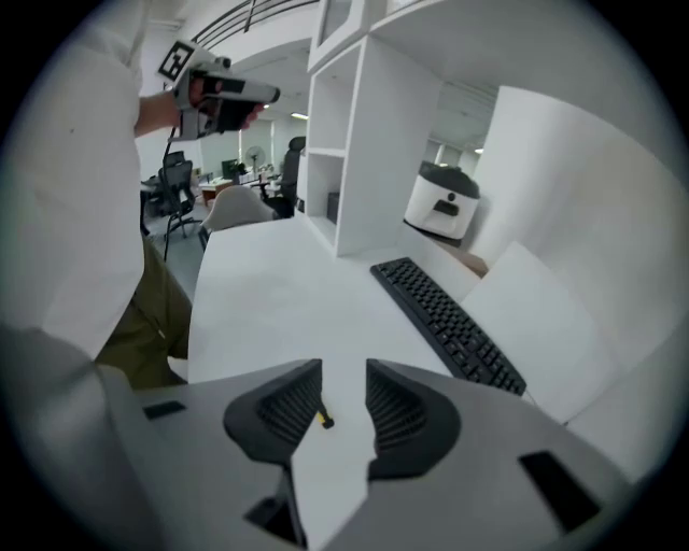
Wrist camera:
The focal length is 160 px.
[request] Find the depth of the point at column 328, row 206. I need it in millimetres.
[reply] 562
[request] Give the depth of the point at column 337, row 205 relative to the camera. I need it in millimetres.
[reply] 508
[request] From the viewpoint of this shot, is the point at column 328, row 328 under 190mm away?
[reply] No
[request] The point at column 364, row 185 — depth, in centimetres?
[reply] 33.9
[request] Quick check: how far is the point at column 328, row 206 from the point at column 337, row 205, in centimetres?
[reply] 6.8
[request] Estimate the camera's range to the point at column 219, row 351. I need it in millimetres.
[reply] 214
